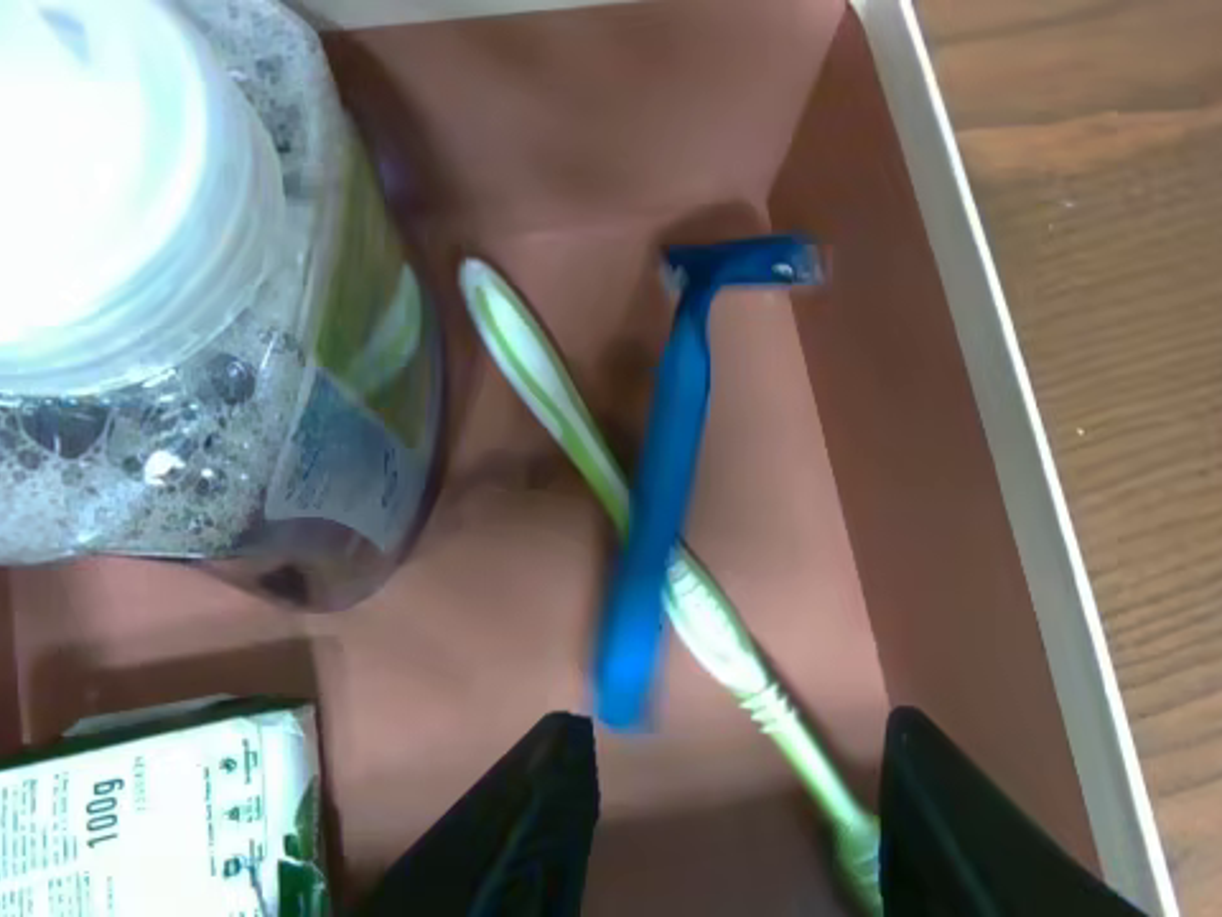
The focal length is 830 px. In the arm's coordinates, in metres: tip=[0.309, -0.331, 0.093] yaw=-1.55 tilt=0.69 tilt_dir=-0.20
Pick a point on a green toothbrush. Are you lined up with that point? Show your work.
Green toothbrush: at (719, 640)
Where the gripper would land if it went straight down: (638, 700)
Error right in the picture ≈ 0.019 m
Error up in the picture ≈ 0.013 m
Picture right, in the arm's axes = (cos(yaw), sin(yaw)) = (cos(-1.55), sin(-1.55)) = (0.021, -1.000)
Picture up, in the arm's axes = (-sin(yaw), cos(yaw)) = (1.000, 0.021)
Move = error right × picture right + error up × picture up = 0.019 × (0.021, -1.000) + 0.013 × (1.000, 0.021) = (0.013, -0.019) m
Target = tip + move = (0.309, -0.331) + (0.013, -0.019) = (0.322, -0.350) m
Length of the move = √(0.013² + (-0.019)²) = 0.023 m
Lined up (within 0.02 m)? 0.023 ≥ 0.02, so no
